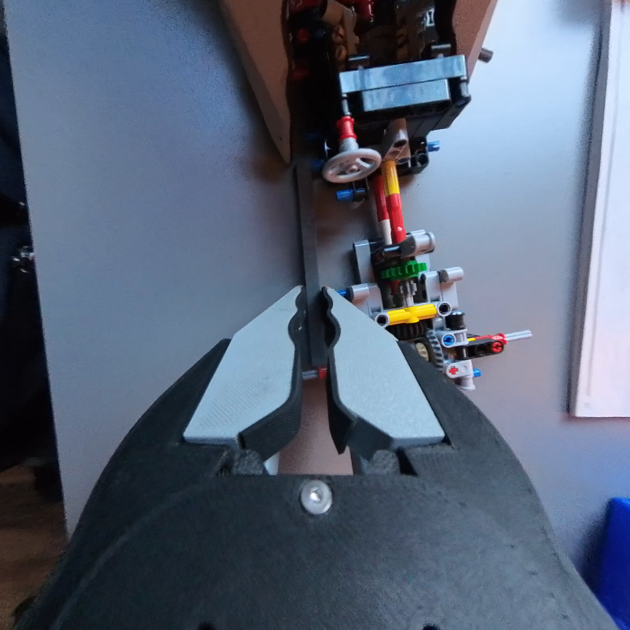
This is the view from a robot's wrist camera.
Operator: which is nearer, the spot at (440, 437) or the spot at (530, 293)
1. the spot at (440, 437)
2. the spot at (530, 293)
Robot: 1. the spot at (440, 437)
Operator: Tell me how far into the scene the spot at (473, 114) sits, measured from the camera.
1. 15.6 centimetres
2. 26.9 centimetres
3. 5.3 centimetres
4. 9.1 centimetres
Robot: 1. 15.6 centimetres
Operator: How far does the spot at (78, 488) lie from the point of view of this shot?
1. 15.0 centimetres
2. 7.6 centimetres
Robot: 1. 15.0 centimetres
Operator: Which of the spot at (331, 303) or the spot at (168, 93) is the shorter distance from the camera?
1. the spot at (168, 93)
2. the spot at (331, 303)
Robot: 2. the spot at (331, 303)
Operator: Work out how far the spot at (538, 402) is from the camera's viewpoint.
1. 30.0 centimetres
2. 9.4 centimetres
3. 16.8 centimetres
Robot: 3. 16.8 centimetres
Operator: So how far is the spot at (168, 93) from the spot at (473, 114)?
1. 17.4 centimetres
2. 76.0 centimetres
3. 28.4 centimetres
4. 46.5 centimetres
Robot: 1. 17.4 centimetres
